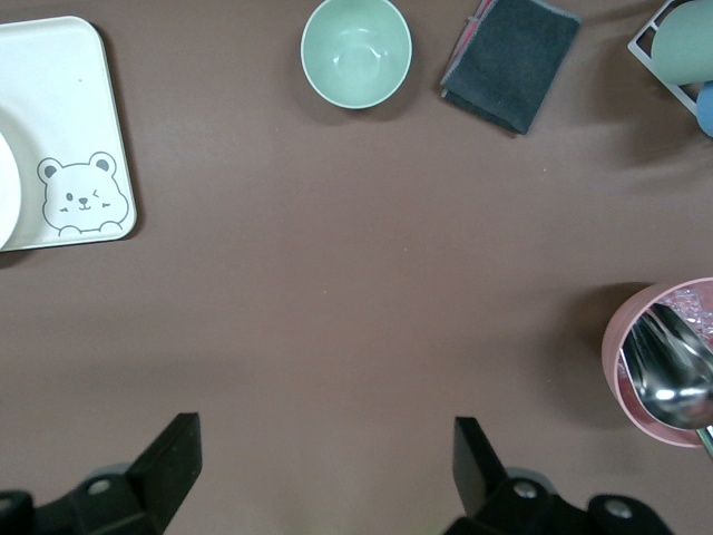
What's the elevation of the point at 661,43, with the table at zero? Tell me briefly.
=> It's 2.0 inches up.
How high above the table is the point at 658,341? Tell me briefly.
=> It's 2.2 inches up.
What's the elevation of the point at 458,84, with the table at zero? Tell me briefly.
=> It's 1.0 inches up.
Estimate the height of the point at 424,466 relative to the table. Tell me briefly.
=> It's 0.0 inches up.
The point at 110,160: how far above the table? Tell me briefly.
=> Its height is 0.0 inches.
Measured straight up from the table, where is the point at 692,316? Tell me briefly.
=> Its height is 1.0 inches.
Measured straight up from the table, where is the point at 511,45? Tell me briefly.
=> It's 0.7 inches up.
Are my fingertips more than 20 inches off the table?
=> Nope.
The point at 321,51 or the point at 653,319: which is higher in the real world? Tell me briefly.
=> The point at 653,319 is higher.
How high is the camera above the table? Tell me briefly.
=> The camera is at 21.5 inches.
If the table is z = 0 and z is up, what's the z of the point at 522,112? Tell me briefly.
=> Its height is 0.6 inches.
